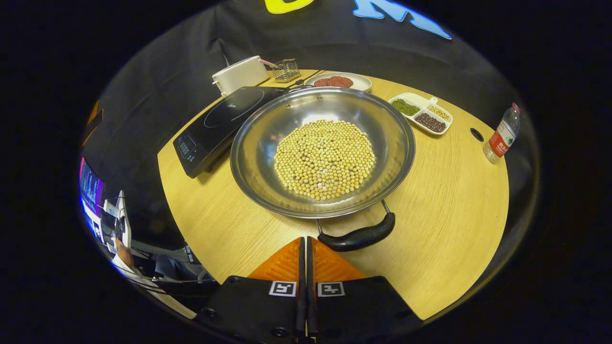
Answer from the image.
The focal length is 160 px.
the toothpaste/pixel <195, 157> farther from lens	not visible
direct distance the black handle at <361, 236>–pixel <210, 263>	26 cm
est. distance the induction cooktop at <224, 122> to pixel <223, 266>	35 cm
steel pot in view	Y
